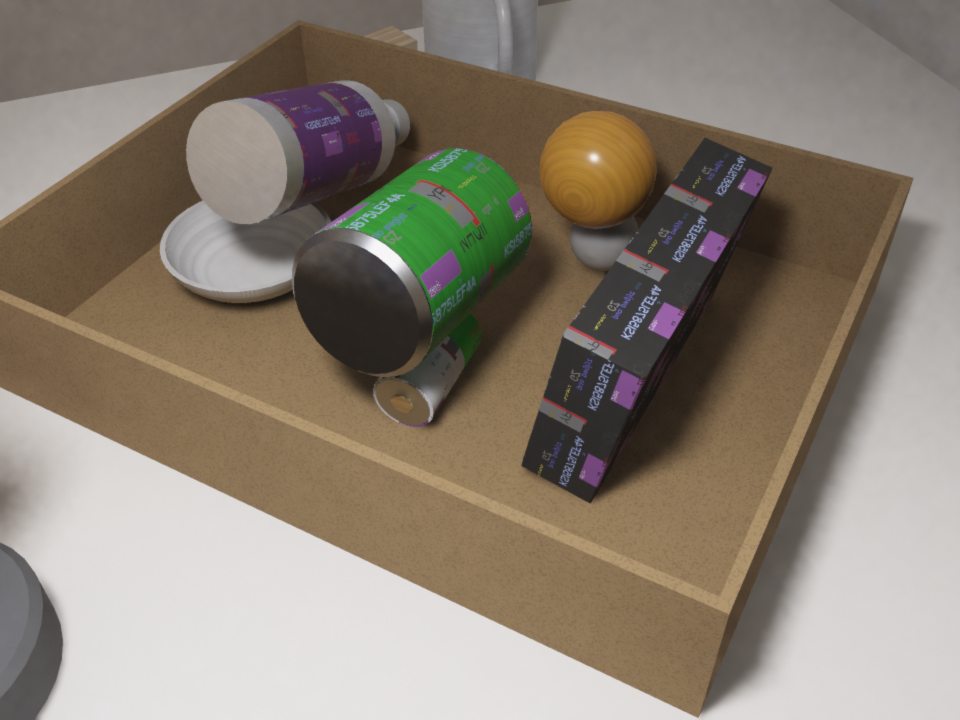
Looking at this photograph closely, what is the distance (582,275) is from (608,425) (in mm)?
180

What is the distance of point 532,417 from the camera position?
51.1 centimetres

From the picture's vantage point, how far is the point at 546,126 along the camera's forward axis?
0.624 meters

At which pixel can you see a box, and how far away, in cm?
[641,319], 42.2 cm

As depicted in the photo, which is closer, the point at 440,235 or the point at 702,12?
the point at 440,235

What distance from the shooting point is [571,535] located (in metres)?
0.370

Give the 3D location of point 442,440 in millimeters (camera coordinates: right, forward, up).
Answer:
(-19, 500, -40)

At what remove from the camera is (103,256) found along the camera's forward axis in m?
0.581

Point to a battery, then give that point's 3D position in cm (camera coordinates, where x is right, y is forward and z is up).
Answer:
(428, 378), at (-2.5, 49.0, -0.9)

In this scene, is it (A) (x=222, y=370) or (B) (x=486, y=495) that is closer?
(B) (x=486, y=495)

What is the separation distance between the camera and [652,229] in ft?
1.513

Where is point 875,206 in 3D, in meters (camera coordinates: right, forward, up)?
(0.215, 0.550, 0.083)

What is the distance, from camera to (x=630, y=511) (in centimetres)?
46.8

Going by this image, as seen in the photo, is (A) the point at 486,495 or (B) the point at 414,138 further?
(B) the point at 414,138

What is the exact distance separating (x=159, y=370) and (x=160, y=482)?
75mm

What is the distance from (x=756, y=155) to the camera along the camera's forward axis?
566 mm

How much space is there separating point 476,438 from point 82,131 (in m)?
0.408

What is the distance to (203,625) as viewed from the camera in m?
0.430

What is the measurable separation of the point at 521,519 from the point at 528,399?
0.491 ft
